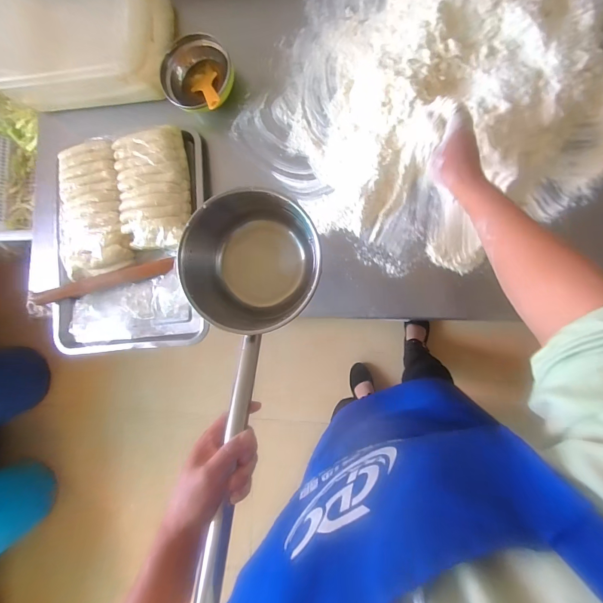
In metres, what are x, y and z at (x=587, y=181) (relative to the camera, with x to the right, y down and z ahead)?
(0.477, -0.201, 0.519)

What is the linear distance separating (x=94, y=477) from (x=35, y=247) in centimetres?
170.7

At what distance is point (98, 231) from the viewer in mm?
676

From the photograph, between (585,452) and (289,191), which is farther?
(289,191)

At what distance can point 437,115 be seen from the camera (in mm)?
422

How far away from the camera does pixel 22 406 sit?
1.664 metres

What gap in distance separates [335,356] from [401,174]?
3.126 ft

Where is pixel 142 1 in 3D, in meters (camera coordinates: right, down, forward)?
(-0.262, -0.502, 0.558)

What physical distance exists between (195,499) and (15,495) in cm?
175.6

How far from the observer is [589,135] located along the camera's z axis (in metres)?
0.521

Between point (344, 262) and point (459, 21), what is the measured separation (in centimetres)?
43.4

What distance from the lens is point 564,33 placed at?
48.2 centimetres

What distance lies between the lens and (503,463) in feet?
0.747

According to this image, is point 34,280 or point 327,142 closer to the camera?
point 327,142

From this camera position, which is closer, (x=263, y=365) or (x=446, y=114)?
(x=446, y=114)

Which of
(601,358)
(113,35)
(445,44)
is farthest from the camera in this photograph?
(113,35)

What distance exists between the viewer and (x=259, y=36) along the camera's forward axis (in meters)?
0.639

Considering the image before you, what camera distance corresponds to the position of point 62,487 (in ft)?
6.436

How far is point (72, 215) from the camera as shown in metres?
0.695

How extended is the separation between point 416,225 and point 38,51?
0.740m

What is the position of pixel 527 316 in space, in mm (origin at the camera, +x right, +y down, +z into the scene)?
(241, 15, 347)

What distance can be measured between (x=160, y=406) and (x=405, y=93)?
211.3 centimetres

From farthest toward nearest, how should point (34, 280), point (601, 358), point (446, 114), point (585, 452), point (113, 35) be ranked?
1. point (34, 280)
2. point (113, 35)
3. point (446, 114)
4. point (601, 358)
5. point (585, 452)
